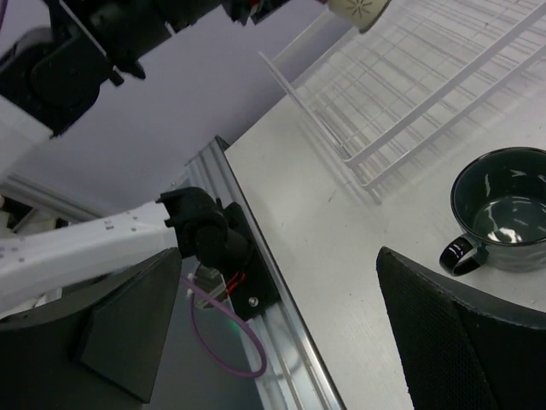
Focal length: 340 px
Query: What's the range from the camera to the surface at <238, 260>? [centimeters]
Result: Close to 48.2 cm.
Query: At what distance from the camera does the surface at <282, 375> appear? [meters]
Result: About 0.403 m from the camera.
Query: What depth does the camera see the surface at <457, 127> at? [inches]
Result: Approximately 16.4 in.
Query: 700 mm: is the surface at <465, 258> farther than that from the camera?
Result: no
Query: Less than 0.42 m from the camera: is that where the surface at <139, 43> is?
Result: yes
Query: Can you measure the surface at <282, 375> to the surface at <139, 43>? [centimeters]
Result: Looks like 38.2 cm.
